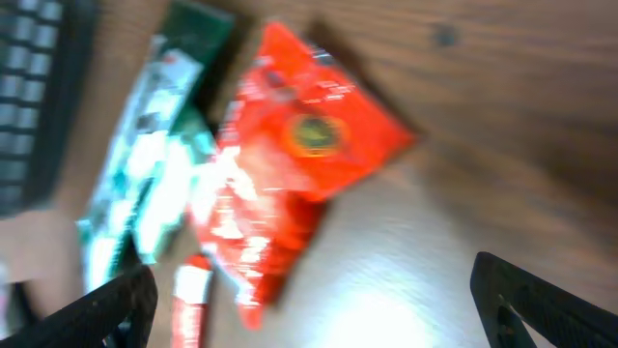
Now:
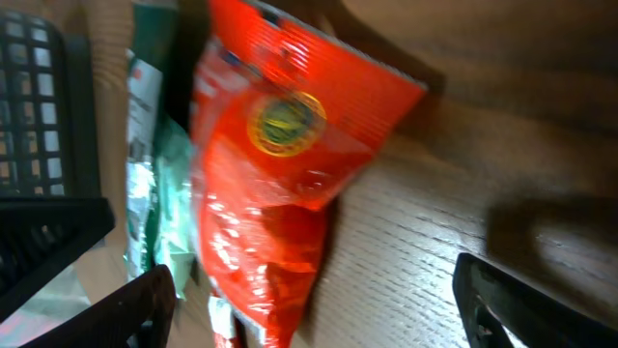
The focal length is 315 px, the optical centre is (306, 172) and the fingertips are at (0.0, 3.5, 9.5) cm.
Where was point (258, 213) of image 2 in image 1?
[278, 193]
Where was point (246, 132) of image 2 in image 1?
[285, 134]
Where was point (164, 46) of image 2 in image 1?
[212, 49]
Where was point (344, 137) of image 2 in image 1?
[357, 154]
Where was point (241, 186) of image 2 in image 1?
[271, 171]
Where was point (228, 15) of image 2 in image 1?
[283, 47]
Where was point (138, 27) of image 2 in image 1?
[173, 20]
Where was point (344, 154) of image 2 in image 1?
[354, 165]
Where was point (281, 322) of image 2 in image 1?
[265, 285]
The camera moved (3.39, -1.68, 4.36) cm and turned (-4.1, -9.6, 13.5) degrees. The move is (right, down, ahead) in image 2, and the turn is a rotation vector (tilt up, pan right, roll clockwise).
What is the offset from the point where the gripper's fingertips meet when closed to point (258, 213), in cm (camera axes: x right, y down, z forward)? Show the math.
In image 1: (278, 193)
Lens distortion: small
Without the rotation = (278, 193) rotated by (4.1, 9.6, -13.5) degrees = (333, 170)
Shift in x = 333 - 258 = 75 px
Pixels from centre = 333 - 306 = 27 px
Depth = (focal length × move right - pixels from centre × move ahead) / shift = (315 × 3.39 - 27 × 4.36) / 75 = (1067.85 - 117.72) / 75 = 950.13 / 75 = 12.7 cm
Right of the camera = (x - centre x) × depth / focal length = (258 - 306) × 12.7 / 315 = -1.9 cm
Down from the camera = (y - centre y) × depth / focal length = (213 - 172) × 12.7 / 315 = 1.7 cm
From the fingertips = (right, down, depth) - fingertips = (-1.9, 1.7, 12.7) - (0.0, 3.5, 9.5) = (-1.9, -1.8, 3.2) cm
Would the fingertips close on that exact spot? no
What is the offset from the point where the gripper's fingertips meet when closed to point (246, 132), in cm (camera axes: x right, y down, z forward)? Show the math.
In image 1: (285, 134)
Lens distortion: small
Without the rotation = (285, 134) rotated by (4.1, 9.6, -13.5) degrees = (326, 111)
Shift in x = 326 - 246 = 80 px
Pixels from centre = 326 - 306 = 20 px
Depth = (focal length × move right - pixels from centre × move ahead) / shift = (315 × 3.39 - 20 × 4.36) / 80 = (1067.85 - 87.2) / 80 = 980.65 / 80 = 12.3 cm
Right of the camera = (x - centre x) × depth / focal length = (246 - 306) × 12.3 / 315 = -2.3 cm
Down from the camera = (y - centre y) × depth / focal length = (132 - 172) × 12.3 / 315 = -1.6 cm
From the fingertips = (right, down, depth) - fingertips = (-2.3, -1.6, 12.3) - (0.0, 3.5, 9.5) = (-2.3, -5.1, 2.8) cm
Would the fingertips close on that exact spot? no
